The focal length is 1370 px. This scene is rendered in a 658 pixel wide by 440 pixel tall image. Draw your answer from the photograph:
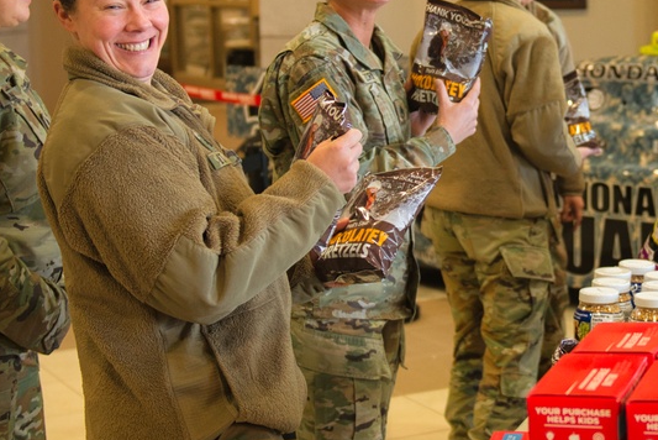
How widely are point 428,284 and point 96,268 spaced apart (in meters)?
5.56

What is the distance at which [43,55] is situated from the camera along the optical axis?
13580 mm

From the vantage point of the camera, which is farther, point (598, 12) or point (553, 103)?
point (598, 12)

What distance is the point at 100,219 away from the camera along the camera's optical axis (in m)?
2.05

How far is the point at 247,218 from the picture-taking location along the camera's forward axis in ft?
6.87

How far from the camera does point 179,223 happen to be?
2029 mm

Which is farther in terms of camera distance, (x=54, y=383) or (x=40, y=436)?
(x=54, y=383)

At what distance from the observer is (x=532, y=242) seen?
4245 mm

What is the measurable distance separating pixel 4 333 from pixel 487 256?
182 cm

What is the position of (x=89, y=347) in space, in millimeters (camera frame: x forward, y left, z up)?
(2187, 380, -203)

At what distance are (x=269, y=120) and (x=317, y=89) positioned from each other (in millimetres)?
494

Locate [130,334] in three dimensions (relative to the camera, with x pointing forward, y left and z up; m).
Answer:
(2.12, 0.31, -0.18)

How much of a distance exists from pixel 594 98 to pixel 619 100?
0.37 feet

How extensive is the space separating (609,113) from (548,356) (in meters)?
1.89

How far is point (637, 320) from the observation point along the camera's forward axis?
2.35 metres

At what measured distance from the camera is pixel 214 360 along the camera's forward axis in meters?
2.16

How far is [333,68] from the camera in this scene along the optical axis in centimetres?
328

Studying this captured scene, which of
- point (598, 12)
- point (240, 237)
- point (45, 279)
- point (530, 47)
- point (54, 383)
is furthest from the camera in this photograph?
point (598, 12)

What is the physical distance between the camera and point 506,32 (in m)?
4.16

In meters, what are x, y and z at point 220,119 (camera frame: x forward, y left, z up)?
(14.16, 1.12, 1.04)

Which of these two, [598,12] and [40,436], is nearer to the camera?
[40,436]

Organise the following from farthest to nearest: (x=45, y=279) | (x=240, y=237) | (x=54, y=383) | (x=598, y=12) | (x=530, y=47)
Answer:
(x=598, y=12) > (x=54, y=383) > (x=530, y=47) > (x=45, y=279) > (x=240, y=237)

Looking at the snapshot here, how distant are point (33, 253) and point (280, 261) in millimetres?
995
